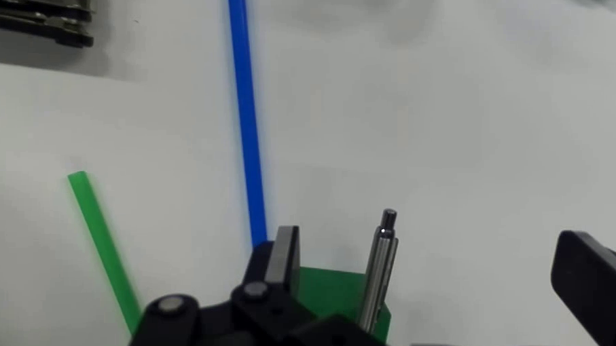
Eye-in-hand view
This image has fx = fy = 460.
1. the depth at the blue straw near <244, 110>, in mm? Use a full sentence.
Relative to the camera, the blue straw near <244, 110> sits at a depth of 230 millimetres.
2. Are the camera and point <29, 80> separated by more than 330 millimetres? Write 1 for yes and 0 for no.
0
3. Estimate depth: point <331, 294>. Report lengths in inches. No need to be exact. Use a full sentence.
The range from the camera to point <331, 294> is 9 inches.
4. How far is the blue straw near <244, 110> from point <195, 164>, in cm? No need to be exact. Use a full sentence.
The distance of the blue straw near <244, 110> from point <195, 164> is about 4 centimetres.
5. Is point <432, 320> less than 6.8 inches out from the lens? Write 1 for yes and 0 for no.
0
